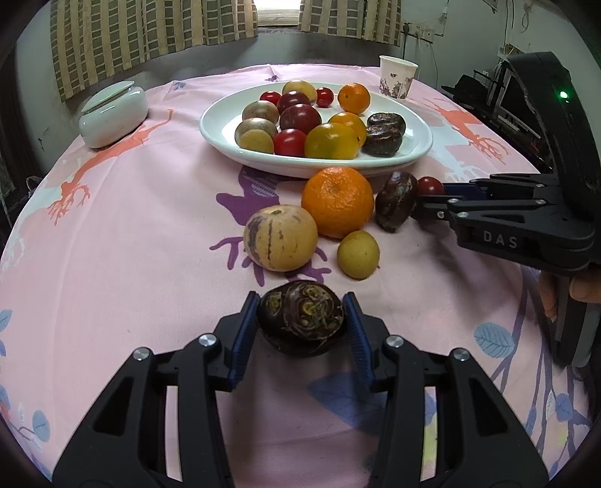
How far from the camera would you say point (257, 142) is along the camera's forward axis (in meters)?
0.164

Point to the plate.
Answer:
(419, 148)

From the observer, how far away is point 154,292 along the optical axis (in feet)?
0.409

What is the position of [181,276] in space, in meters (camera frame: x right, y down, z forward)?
(-0.076, 0.024, 0.133)

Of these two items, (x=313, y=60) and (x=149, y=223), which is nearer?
(x=149, y=223)

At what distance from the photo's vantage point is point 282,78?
1.249ft

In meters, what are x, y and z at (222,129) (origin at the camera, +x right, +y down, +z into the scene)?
(-0.085, -0.120, 0.225)

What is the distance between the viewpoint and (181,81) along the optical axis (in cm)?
41.1

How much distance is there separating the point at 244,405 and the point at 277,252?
0.269 feet

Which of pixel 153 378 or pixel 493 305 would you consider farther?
pixel 493 305

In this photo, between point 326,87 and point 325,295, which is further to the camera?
point 326,87

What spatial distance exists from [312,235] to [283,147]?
0.090 meters

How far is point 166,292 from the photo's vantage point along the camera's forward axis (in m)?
0.126

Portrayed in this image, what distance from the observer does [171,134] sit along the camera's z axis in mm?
250

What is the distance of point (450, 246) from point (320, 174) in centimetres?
11.4

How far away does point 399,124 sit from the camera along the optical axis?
217 mm

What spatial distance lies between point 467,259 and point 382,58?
0.364 meters

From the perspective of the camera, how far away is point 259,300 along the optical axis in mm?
115

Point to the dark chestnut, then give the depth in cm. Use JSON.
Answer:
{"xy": [301, 324], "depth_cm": 9.7}
